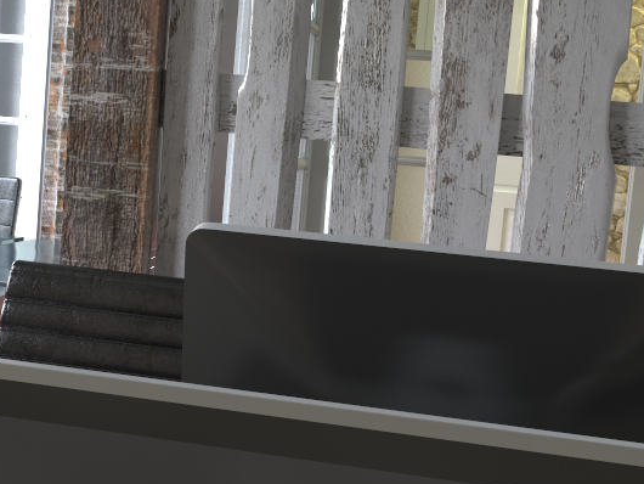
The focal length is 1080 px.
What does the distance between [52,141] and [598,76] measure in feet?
12.9

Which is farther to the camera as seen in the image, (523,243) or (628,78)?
(628,78)

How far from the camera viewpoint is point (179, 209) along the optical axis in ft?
7.18

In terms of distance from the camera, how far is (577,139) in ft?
6.82

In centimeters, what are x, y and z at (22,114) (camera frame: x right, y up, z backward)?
(-157, 67, -552)

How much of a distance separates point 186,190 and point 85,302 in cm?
40

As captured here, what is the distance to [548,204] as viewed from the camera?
210 cm

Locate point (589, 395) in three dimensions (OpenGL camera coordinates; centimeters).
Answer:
(23, -14, -98)

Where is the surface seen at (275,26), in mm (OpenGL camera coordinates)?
(-93, 429, -2127)

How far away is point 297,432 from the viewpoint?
42 cm

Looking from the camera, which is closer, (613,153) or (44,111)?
(613,153)

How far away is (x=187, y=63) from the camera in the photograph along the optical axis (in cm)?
215

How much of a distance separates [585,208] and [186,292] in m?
1.24

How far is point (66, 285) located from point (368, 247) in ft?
3.37

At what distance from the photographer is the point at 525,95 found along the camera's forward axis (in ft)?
6.87

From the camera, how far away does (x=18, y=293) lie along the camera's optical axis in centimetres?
190

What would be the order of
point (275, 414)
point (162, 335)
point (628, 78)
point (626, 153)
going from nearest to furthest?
point (275, 414), point (162, 335), point (626, 153), point (628, 78)

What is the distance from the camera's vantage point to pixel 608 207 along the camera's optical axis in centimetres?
209

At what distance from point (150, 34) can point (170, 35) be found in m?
0.05

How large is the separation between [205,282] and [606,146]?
1258 mm

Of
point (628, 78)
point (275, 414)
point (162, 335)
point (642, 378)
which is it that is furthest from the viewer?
point (628, 78)

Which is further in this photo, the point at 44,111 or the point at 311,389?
the point at 44,111

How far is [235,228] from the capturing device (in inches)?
39.9
